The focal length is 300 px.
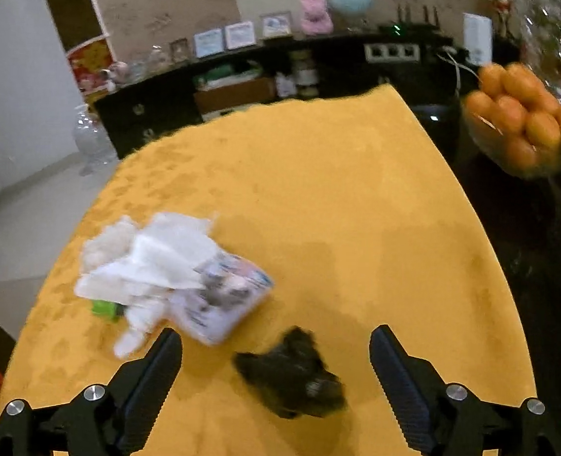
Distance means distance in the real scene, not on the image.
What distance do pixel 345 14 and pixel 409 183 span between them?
1186mm

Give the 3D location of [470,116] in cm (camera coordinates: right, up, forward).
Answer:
(23.7, 14.7, 31.2)

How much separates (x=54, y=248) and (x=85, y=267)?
1.19 meters

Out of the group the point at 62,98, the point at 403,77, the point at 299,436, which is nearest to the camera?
the point at 299,436

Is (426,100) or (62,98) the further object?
(62,98)

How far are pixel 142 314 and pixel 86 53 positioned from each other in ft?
6.52

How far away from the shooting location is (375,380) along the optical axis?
0.17 metres

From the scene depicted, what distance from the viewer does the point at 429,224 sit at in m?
0.27

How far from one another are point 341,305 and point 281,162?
236mm

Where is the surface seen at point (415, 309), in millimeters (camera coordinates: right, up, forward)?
(102, -59, 206)

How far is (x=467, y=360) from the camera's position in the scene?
16.5 cm

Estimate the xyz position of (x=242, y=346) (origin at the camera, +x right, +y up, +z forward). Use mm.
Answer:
(-28, -87, 213)

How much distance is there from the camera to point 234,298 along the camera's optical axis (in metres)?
0.22

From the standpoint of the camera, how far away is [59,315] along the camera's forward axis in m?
0.27

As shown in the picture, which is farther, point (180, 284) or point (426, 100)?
point (426, 100)

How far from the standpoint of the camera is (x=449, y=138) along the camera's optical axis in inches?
15.50

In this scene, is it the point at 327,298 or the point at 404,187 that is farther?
the point at 404,187

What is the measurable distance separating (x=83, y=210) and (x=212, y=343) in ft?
4.84

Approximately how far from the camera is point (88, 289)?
0.734 feet

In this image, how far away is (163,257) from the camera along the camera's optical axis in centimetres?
20.8

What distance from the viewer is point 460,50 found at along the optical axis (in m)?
1.01

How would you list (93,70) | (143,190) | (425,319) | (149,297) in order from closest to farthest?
(425,319), (149,297), (143,190), (93,70)

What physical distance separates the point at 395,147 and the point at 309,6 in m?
1.01
